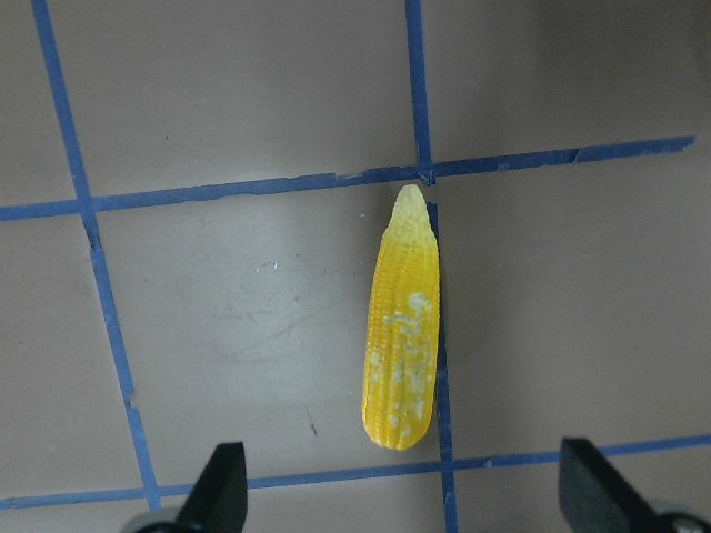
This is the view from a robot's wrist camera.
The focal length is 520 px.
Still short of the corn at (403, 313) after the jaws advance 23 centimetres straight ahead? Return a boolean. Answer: False
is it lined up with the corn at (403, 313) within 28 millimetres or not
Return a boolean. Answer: True
